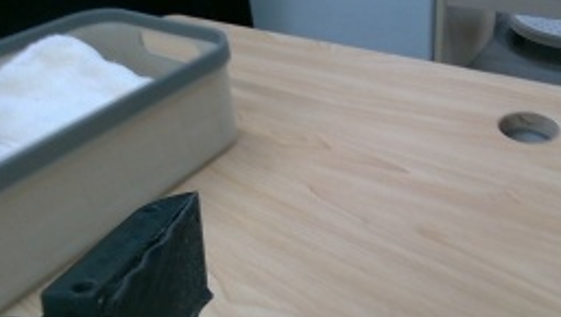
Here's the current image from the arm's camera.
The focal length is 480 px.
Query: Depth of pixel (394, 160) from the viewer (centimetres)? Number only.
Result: 36.4
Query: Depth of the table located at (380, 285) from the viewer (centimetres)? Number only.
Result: 26.7
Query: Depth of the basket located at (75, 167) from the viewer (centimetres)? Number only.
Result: 30.4
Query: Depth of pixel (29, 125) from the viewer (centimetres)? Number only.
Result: 36.7
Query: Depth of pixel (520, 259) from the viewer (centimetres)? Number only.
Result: 26.4
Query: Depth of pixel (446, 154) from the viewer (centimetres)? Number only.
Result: 36.1
